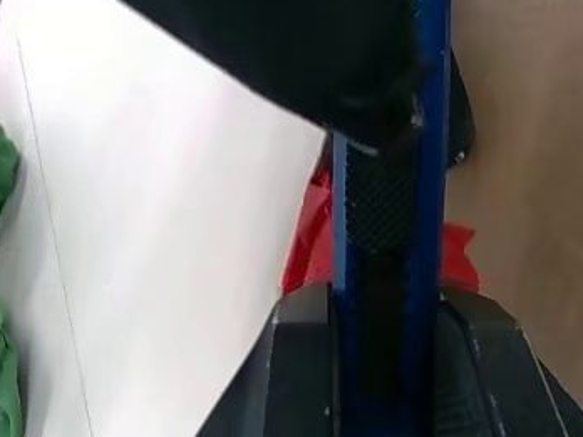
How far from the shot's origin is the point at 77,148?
14.63 inches

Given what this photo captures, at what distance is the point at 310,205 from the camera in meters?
0.145

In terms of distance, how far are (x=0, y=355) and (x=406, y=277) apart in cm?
30.3

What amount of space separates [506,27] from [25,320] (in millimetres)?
324

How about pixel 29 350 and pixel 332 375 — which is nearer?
pixel 332 375

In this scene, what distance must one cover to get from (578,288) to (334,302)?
0.062 metres

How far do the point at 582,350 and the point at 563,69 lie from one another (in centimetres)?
5.8

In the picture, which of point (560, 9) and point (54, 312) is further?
point (54, 312)

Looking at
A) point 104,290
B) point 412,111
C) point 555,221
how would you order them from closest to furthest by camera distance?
point 412,111 → point 555,221 → point 104,290

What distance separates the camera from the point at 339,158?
82 mm

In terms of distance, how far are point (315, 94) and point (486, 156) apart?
96 millimetres

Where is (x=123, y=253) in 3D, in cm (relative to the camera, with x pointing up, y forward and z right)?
(-1.7, 32.0, -8.0)

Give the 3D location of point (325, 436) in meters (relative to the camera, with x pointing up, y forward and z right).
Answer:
(-0.021, 0.062, 0.003)

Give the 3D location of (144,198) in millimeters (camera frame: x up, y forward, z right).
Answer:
(9, 315, -69)

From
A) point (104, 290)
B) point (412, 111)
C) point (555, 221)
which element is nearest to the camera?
point (412, 111)

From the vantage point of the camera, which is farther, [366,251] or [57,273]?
[57,273]

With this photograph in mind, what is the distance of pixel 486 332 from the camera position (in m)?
0.076

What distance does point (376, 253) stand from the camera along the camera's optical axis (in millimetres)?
82

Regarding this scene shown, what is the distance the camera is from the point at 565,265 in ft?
0.412

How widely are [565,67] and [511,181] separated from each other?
25mm

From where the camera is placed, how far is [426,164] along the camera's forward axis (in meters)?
0.080

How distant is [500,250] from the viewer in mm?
137

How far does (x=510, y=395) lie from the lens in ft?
0.215
